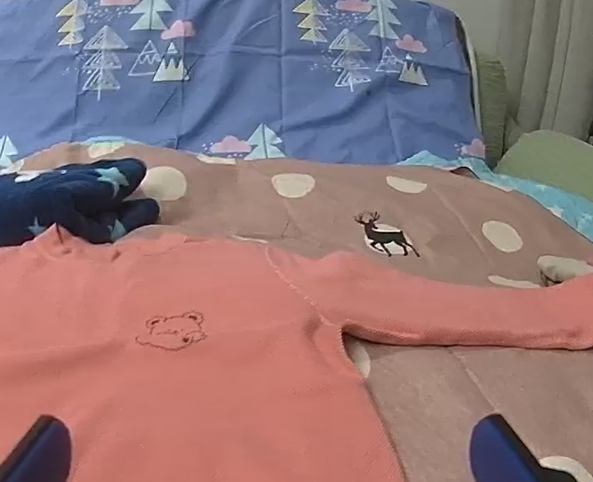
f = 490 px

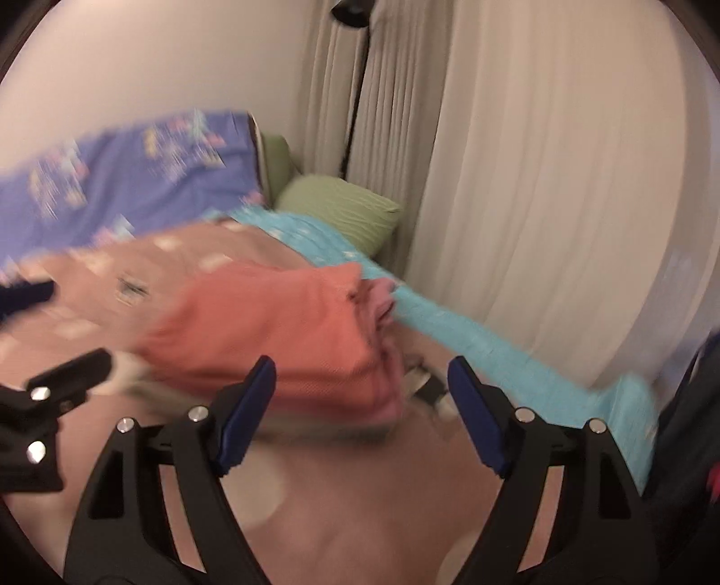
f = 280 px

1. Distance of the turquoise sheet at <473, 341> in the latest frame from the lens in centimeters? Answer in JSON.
{"value_cm": 34.4}
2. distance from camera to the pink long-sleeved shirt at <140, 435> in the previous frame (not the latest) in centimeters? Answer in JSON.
{"value_cm": 23.8}
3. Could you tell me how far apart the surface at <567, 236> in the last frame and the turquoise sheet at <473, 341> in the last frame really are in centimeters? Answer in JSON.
{"value_cm": 33.7}
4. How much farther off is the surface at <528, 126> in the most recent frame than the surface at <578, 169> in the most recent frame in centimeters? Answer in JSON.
{"value_cm": 6.5}
